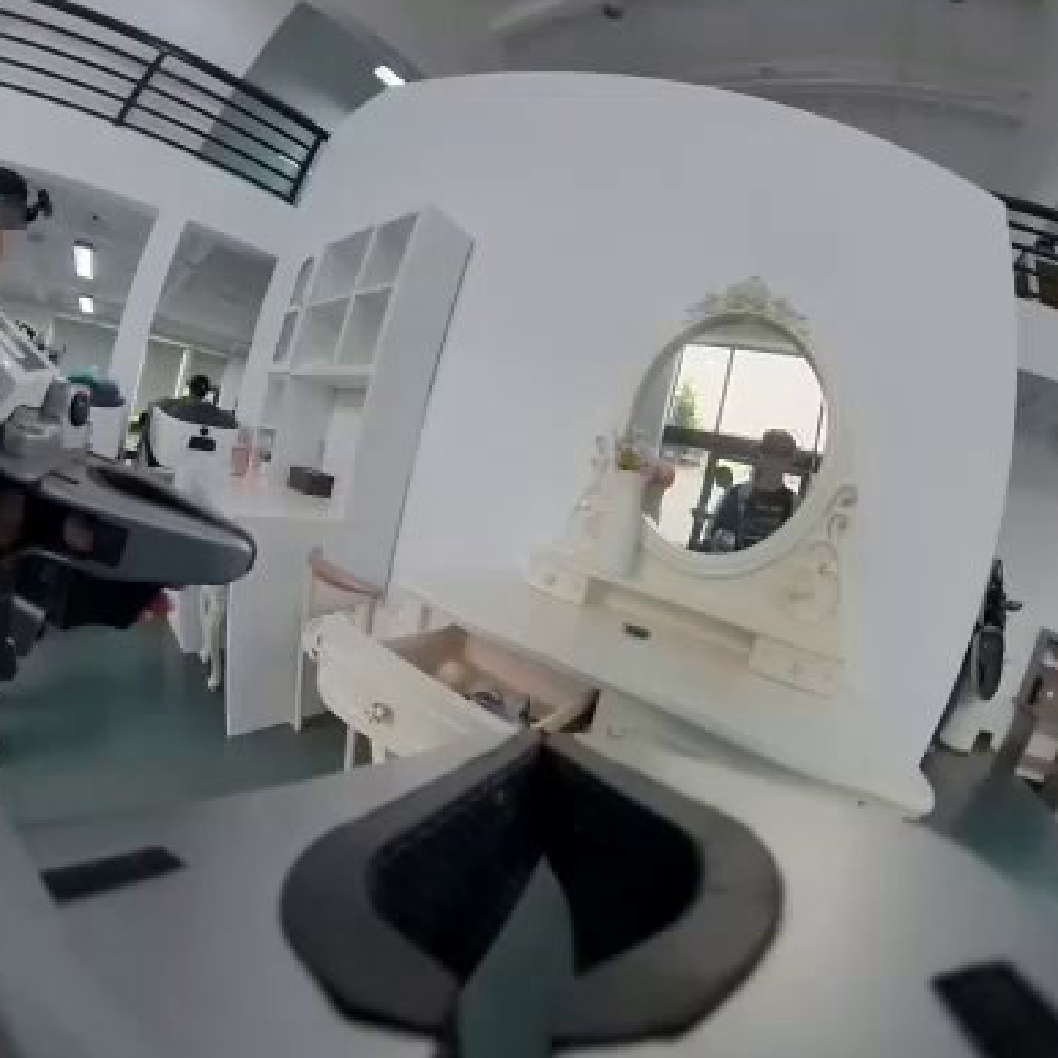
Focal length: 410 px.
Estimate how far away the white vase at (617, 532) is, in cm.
93.6
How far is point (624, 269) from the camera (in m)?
1.032
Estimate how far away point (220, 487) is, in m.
1.287
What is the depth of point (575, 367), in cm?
111.1
